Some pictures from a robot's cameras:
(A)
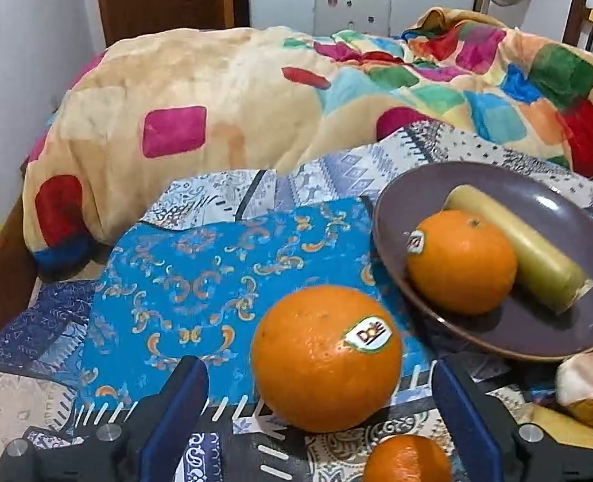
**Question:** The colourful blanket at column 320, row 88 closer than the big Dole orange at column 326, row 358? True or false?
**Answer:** False.

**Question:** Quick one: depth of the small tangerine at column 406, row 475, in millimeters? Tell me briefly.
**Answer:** Around 105mm.

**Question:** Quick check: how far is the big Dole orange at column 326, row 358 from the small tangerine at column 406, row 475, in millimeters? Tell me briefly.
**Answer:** About 56mm, straight-line.

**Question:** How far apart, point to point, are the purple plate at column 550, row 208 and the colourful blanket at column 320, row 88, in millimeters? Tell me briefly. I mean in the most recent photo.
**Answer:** Estimated: 389mm.

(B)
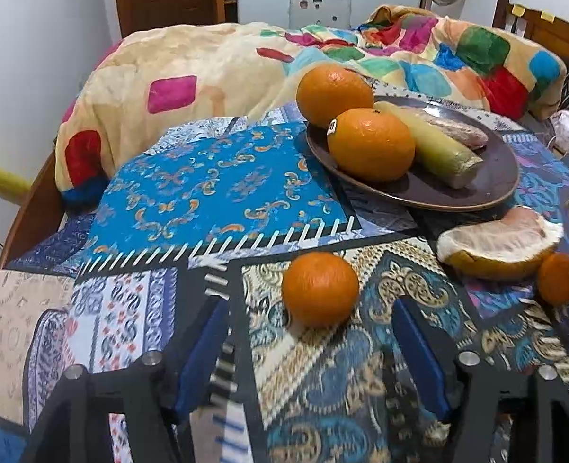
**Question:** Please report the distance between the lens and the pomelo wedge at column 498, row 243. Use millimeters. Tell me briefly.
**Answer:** Close to 141mm.

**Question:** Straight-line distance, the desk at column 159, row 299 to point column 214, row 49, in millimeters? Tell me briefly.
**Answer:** approx 628mm

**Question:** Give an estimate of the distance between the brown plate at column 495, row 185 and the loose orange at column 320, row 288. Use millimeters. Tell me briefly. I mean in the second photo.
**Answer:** About 174mm apart.

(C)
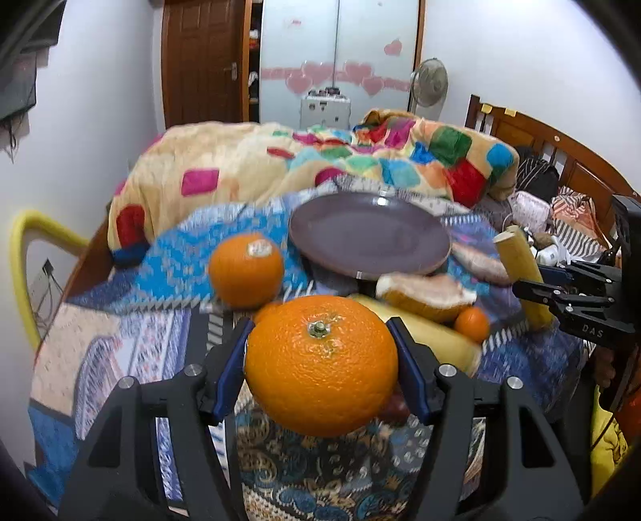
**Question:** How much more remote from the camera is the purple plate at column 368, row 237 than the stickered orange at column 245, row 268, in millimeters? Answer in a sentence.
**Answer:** It's 109mm deeper.

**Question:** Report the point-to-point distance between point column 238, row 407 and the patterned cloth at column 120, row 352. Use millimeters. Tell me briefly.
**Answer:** Somewhere around 124mm.

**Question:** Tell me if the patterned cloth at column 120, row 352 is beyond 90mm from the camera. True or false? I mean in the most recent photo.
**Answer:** True.

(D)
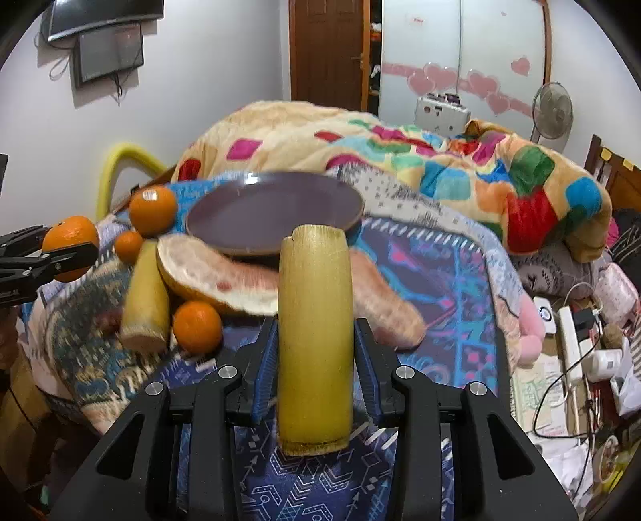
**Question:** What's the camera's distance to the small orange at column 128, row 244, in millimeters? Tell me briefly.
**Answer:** Close to 206mm.

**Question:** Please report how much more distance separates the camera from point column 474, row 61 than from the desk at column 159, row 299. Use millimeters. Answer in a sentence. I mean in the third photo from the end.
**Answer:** Point column 474, row 61 is 394mm farther back.

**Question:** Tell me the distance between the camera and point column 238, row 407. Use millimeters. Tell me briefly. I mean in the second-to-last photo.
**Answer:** Somewhere near 136mm.

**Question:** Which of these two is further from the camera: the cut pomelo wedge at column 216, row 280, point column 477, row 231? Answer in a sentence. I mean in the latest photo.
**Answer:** Point column 477, row 231 is the more distant one.

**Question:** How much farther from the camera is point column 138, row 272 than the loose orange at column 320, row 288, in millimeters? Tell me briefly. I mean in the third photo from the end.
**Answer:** Roughly 45mm farther from the camera.

